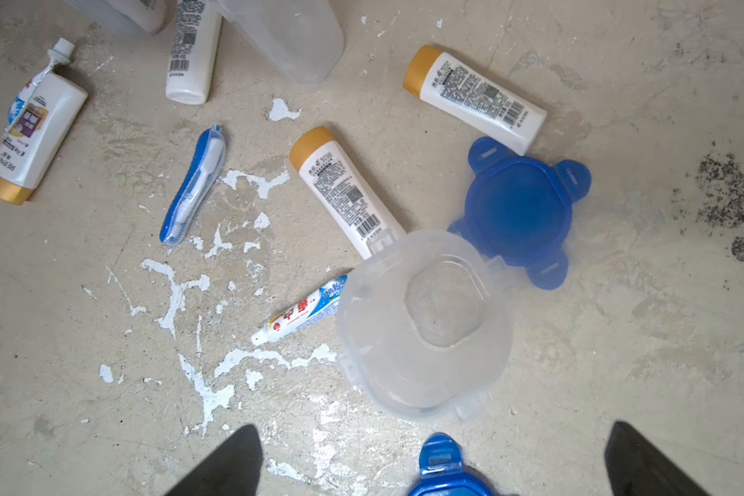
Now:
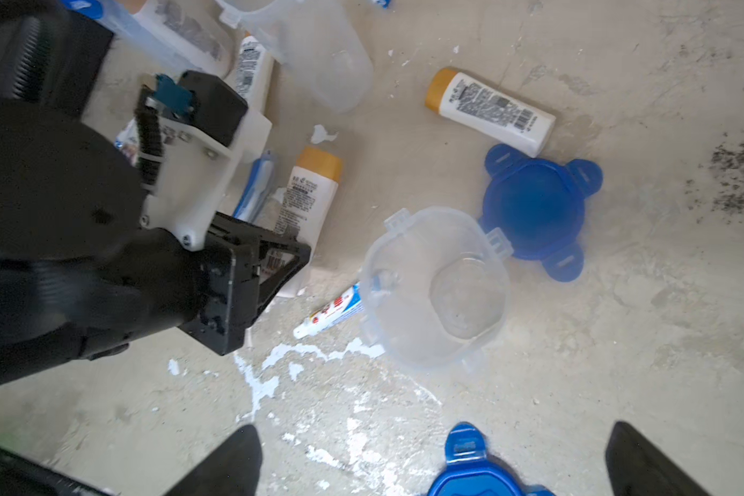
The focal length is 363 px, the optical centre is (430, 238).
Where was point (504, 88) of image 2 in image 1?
[492, 74]
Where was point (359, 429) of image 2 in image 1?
[326, 441]
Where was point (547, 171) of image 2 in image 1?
[535, 171]
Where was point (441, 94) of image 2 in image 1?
[423, 76]
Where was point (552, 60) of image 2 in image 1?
[544, 46]
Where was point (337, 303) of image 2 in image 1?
[302, 307]
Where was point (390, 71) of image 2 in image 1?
[363, 42]
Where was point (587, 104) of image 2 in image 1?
[579, 99]
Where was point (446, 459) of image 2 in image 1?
[421, 471]
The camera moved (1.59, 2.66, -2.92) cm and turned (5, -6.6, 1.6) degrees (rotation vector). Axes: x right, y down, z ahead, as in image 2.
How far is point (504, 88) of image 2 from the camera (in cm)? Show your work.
In image 1: (492, 74)
Lens distortion: small, but non-square pixels can throw off triangulation
Depth: about 35.2 cm
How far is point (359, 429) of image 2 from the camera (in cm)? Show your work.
In image 1: (326, 441)
Lens distortion: small, but non-square pixels can throw off triangulation
Depth: about 32.4 cm
